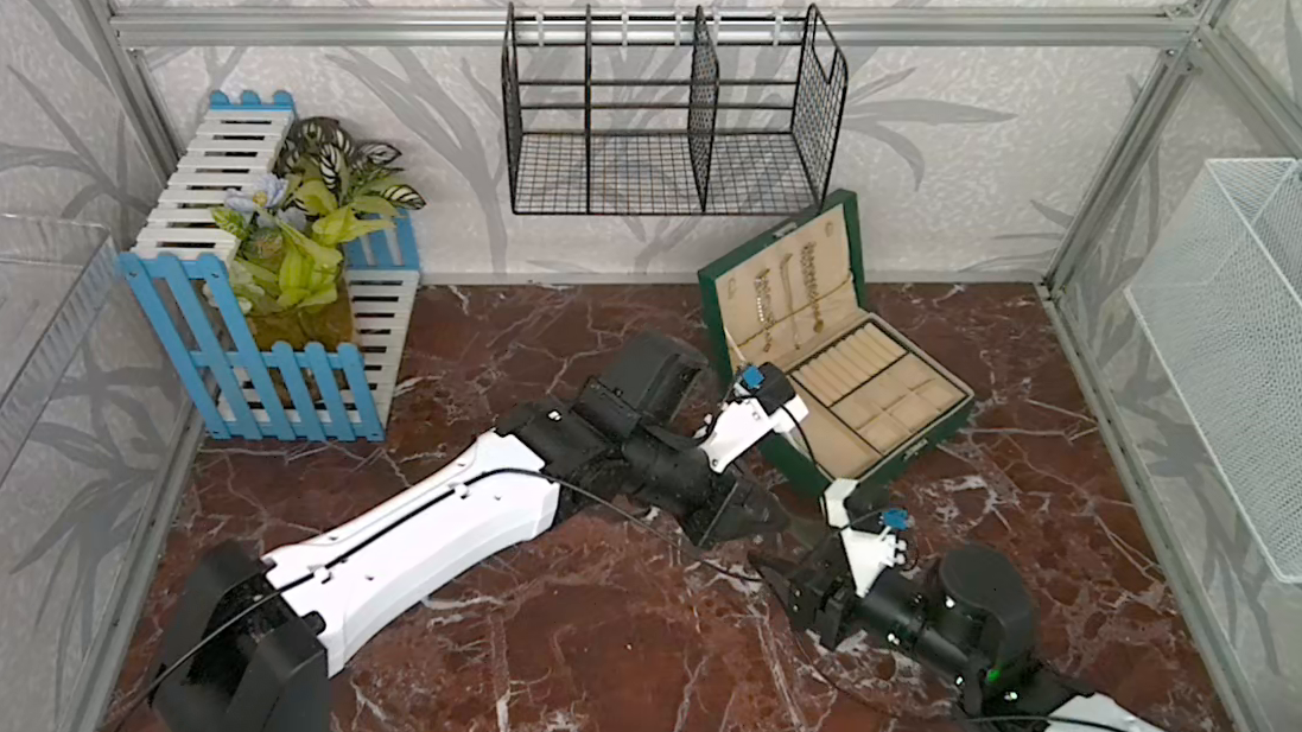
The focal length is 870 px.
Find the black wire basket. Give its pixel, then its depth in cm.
(609, 113), 106.5 cm
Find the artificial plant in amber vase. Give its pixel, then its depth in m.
(293, 234), 0.904 m
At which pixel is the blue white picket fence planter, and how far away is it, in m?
(180, 275), 0.867 m
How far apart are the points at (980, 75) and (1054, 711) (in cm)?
73.2
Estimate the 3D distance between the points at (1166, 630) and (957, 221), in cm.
56.7
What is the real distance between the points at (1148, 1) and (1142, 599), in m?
0.654
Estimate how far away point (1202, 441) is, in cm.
81.1
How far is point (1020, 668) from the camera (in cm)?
66.6
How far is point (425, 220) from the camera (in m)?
1.192
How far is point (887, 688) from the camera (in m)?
0.870
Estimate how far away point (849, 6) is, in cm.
96.8
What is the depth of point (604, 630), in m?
0.910
